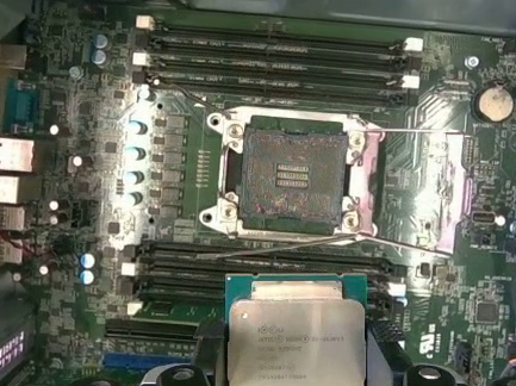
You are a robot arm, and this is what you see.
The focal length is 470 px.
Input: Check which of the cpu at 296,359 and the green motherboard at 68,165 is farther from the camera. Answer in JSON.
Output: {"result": "green motherboard"}
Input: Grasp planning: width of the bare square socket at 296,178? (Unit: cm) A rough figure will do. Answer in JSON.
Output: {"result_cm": 9}
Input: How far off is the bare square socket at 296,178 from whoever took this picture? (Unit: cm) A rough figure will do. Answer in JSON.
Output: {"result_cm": 27}
